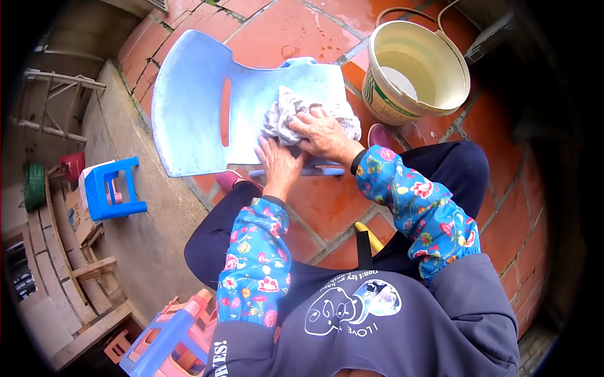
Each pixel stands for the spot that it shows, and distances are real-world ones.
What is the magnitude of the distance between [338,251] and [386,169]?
1.748 ft

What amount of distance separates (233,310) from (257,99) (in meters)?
0.479

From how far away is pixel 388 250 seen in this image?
37.2 cm

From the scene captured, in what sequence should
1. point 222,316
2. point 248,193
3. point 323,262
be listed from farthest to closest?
point 323,262 > point 248,193 > point 222,316

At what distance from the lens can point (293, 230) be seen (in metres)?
0.765

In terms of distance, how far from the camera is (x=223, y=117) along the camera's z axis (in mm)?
426

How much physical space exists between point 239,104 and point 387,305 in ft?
1.731

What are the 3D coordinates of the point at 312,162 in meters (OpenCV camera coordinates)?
(0.042, -0.075, 0.454)

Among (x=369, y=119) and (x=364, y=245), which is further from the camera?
(x=369, y=119)

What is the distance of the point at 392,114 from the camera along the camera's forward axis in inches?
20.01

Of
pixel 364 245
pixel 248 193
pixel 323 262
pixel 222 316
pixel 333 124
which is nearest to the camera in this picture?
pixel 222 316

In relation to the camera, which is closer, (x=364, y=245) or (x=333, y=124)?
(x=333, y=124)

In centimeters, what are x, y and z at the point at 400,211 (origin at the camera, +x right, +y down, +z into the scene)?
(16.9, 2.8, 27.6)

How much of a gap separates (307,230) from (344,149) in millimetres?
469

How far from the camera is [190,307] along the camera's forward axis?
631 millimetres

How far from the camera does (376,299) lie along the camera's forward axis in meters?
0.209

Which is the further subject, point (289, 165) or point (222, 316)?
point (289, 165)

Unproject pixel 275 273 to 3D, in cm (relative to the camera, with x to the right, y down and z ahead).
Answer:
(-3.1, 13.1, 29.9)

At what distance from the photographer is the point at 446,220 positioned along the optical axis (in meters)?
0.195

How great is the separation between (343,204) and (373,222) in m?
0.146

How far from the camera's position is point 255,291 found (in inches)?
10.42

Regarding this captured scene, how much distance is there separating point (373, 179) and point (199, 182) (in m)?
0.770

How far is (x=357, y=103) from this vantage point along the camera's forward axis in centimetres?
65.2
